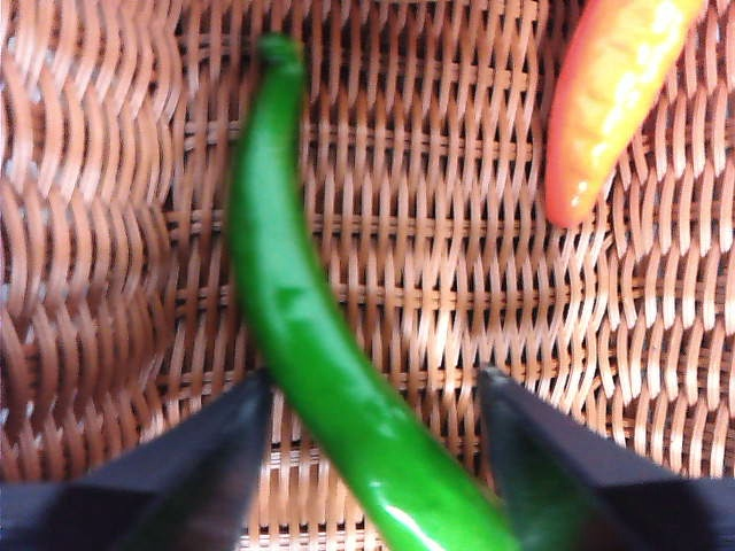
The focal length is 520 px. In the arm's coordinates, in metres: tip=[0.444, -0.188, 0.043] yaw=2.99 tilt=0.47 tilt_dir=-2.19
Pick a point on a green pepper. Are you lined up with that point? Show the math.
Green pepper: at (322, 369)
Where the gripper would land: (375, 381)
Error right in the image ≈ -0.016 m
Error up in the image ≈ 0.005 m
Image right, in the arm's axes = (cos(yaw), sin(yaw)) = (cos(2.99), sin(2.99)) = (-0.989, 0.151)
Image up, in the arm's axes = (-sin(yaw), cos(yaw)) = (-0.151, -0.989)
Move = error right · image right + error up · image up = -0.016 · (-0.989, 0.151) + 0.005 · (-0.151, -0.989) = (0.015, -0.007) m
Goal = tip + move = (0.444, -0.188) + (0.015, -0.007) = (0.459, -0.195) m
Length of the move = √(0.015² + (-0.007)²) = 0.017 m
Lined up (within 0.02 m)? 0.017 < 0.02, so yes
